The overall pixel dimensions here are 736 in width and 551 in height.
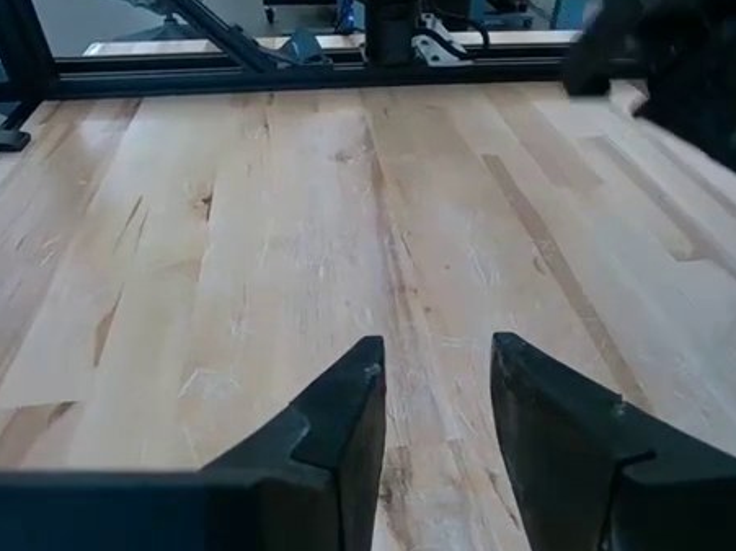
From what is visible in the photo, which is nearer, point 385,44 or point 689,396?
point 689,396

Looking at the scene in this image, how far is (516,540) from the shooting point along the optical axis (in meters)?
0.208

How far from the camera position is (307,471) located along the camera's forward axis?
0.058 metres

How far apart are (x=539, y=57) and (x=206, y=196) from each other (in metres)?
0.413

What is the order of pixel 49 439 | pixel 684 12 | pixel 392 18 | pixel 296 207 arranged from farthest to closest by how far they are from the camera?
pixel 392 18 > pixel 296 207 > pixel 49 439 > pixel 684 12

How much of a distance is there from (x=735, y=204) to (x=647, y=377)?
216 millimetres

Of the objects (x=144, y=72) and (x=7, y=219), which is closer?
(x=7, y=219)

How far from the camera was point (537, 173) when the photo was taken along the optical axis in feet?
1.409

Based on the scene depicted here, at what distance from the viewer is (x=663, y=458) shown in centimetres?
6.0

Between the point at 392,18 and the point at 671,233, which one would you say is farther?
the point at 392,18

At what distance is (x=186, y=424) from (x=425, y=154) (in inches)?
11.77

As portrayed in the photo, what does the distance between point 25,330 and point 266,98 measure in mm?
336

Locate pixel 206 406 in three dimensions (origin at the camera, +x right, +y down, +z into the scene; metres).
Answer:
(-0.077, 0.063, 0.258)

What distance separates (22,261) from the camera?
34.1cm

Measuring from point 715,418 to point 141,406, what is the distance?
0.907 feet

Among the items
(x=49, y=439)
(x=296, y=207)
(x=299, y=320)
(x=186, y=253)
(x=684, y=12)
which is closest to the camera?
(x=684, y=12)

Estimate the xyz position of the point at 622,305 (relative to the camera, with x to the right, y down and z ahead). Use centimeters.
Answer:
(15.2, 1.8, 31.0)

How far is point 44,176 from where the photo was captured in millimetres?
423

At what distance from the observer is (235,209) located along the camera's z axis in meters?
0.388

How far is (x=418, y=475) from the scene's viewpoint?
0.229 m

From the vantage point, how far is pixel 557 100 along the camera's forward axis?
21.54 inches

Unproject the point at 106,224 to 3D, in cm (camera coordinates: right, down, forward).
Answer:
(-18.1, -3.6, 37.3)

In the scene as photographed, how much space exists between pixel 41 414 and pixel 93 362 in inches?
1.34
